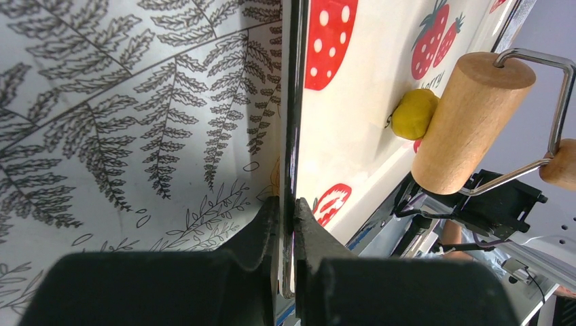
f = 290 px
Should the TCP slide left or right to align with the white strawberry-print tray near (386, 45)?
right
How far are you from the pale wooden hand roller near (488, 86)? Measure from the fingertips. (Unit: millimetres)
125 millimetres
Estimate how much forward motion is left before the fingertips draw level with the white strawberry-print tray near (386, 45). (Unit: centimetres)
6.4 centimetres
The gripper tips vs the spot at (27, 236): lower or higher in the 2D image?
higher
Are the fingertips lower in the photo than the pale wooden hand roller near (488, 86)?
yes
